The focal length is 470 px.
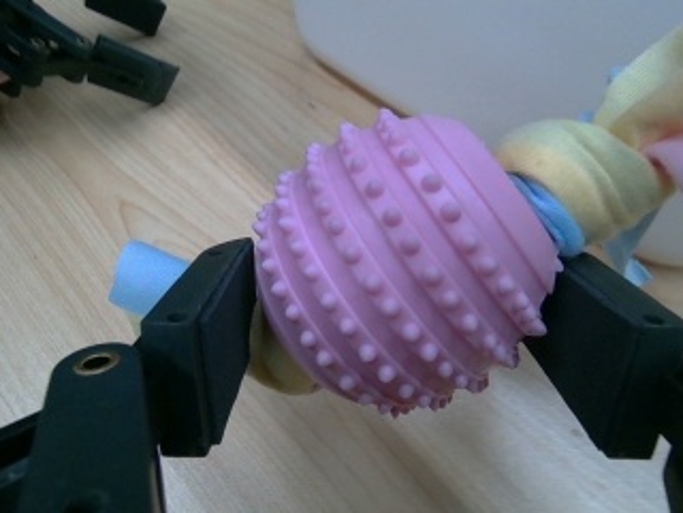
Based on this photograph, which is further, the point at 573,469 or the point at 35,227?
the point at 35,227

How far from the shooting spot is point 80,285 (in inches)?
7.75

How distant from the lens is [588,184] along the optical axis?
0.240 ft

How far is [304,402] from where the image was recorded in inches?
6.54

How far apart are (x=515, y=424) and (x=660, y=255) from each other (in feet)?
0.275

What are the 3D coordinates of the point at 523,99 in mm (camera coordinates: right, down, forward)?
(67, -57, 167)

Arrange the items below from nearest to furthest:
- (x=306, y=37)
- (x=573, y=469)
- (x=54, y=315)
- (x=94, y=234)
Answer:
(x=573, y=469), (x=54, y=315), (x=94, y=234), (x=306, y=37)

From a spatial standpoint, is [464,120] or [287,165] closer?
[464,120]

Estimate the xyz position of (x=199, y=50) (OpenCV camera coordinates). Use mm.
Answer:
(-86, -125, 283)

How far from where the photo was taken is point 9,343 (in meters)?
0.185

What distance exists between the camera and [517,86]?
0.166 m

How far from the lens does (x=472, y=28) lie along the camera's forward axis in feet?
0.538

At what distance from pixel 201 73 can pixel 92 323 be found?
158mm

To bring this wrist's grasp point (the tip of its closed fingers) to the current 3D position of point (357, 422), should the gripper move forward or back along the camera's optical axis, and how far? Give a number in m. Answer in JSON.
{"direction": "forward", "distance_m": 0.049}

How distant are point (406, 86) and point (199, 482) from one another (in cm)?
18.0

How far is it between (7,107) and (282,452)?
9.71 inches

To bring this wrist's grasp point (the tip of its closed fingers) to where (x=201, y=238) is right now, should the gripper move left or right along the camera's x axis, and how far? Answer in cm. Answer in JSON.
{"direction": "left", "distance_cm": 7.3}

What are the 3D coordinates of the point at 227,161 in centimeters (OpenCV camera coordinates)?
(-5.6, -4.7, 23.1)

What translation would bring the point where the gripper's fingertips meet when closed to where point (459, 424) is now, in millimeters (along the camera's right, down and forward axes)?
(29, 51, 47)

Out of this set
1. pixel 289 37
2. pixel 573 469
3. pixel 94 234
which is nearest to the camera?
pixel 573 469

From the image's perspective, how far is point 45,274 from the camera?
0.660 feet

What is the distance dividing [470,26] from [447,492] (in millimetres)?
159

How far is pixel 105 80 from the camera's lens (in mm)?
231

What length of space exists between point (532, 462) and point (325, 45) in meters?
0.210

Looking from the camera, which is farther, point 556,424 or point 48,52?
point 48,52

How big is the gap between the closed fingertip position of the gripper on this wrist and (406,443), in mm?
73

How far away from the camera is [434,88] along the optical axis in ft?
0.652
